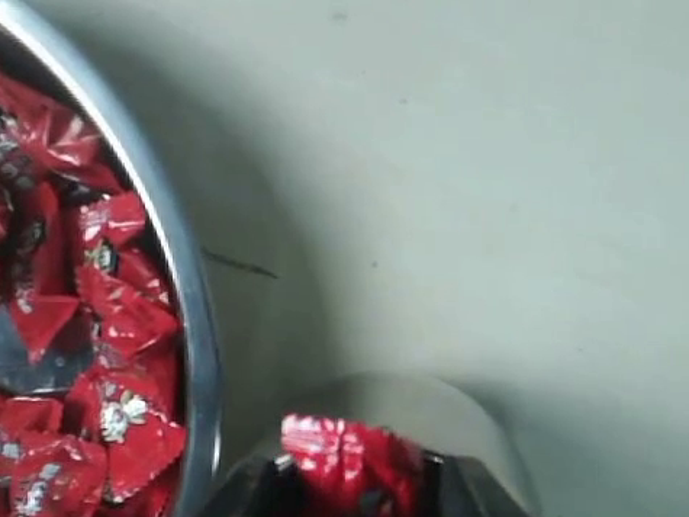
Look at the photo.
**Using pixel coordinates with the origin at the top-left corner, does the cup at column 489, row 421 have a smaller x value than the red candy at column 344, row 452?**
No.

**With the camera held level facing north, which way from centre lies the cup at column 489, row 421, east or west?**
East.

